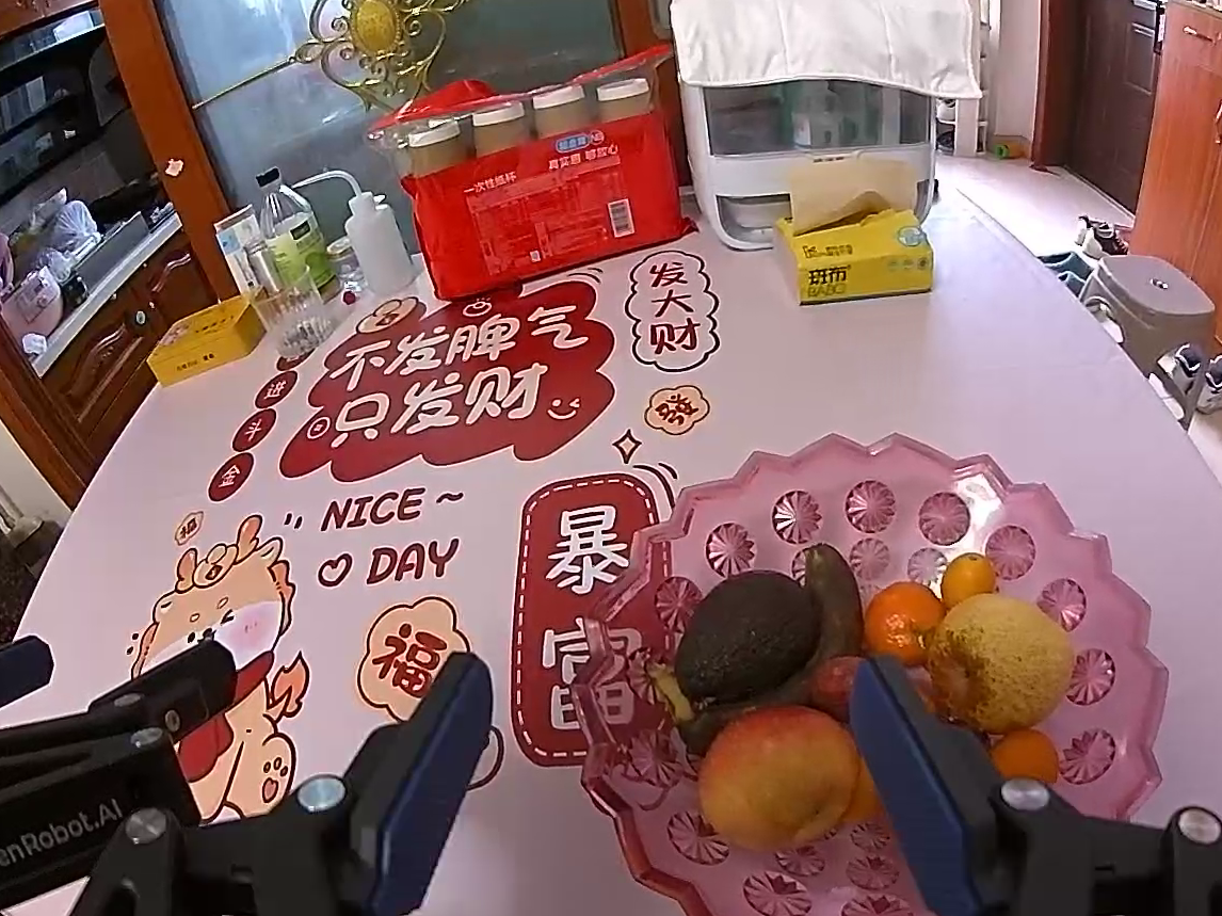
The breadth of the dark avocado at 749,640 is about 7 cm.
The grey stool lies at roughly 104 cm from the camera.
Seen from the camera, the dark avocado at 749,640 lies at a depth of 28 cm.
